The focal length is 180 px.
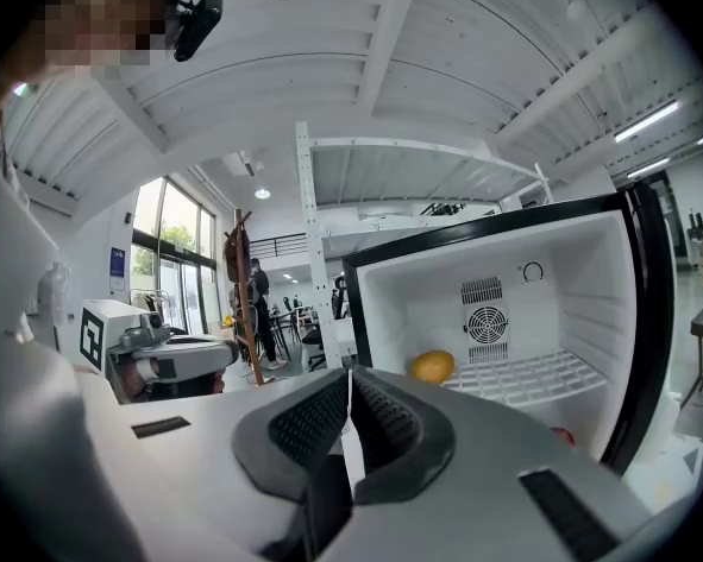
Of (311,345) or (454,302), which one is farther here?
(311,345)

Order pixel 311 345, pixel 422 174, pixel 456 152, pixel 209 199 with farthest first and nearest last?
1. pixel 209 199
2. pixel 311 345
3. pixel 422 174
4. pixel 456 152

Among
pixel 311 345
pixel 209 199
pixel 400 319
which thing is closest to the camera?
pixel 400 319

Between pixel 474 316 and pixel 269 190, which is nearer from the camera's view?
pixel 474 316

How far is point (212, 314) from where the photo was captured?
14.522ft

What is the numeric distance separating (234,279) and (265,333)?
2.110 metres

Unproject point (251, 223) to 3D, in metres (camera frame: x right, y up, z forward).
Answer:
(-3.479, 1.982, 5.630)

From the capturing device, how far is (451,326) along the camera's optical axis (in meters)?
0.365

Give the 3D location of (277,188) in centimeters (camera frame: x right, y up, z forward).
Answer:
(-222.4, 279.7, 483.8)

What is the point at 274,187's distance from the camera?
15.559 feet

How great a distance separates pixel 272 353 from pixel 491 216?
300.1 cm

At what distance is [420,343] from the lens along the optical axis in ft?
1.302

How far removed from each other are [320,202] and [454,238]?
3.752ft

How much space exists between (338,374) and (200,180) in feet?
19.258

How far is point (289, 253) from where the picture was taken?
5.887 metres

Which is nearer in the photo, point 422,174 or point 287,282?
point 422,174

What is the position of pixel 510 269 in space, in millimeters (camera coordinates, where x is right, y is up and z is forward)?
(330, 23, 302)

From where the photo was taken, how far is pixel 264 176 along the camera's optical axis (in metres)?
4.146

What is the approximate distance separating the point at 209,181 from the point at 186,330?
3820 millimetres

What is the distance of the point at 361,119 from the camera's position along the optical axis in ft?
4.149

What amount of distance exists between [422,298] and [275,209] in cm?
640.9

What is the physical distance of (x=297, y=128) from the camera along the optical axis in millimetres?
628

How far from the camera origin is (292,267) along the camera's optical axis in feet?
17.887
